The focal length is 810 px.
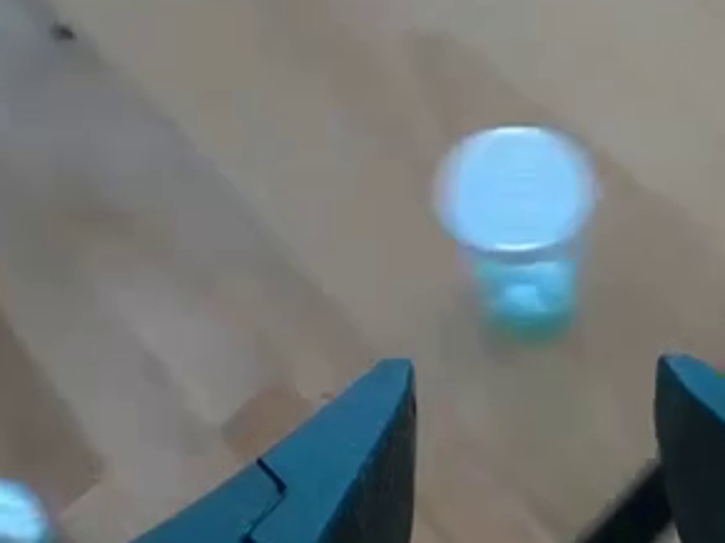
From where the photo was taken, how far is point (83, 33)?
0.894 ft

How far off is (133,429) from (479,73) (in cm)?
23.6

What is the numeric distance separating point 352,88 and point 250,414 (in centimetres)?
18.0

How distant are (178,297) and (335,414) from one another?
12.73 inches

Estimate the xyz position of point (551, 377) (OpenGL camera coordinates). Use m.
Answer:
(0.047, -0.026, -0.195)

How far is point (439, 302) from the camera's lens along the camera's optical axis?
0.687 feet

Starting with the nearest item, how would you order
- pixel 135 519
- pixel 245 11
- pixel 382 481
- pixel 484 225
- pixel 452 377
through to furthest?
pixel 382 481 → pixel 484 225 → pixel 452 377 → pixel 245 11 → pixel 135 519

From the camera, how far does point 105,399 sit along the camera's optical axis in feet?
1.270

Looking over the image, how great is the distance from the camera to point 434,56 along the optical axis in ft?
0.785

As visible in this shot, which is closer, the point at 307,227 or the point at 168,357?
the point at 307,227

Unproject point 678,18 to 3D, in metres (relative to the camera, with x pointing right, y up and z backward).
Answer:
(0.092, 0.074, -0.224)

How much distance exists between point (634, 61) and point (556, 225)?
10.1cm

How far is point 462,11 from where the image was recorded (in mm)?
243

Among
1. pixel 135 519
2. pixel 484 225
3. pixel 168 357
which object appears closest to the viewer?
pixel 484 225

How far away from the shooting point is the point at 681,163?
0.207 meters

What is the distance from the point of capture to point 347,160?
0.761 ft

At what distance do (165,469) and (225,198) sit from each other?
132 mm

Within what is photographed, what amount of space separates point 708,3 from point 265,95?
134mm

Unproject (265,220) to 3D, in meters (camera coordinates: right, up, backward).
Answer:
(-0.026, 0.014, -0.231)

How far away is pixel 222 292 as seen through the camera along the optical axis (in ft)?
1.296

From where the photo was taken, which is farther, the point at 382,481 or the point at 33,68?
the point at 33,68

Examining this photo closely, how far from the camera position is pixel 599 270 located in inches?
7.96

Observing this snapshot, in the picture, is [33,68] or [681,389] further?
[33,68]
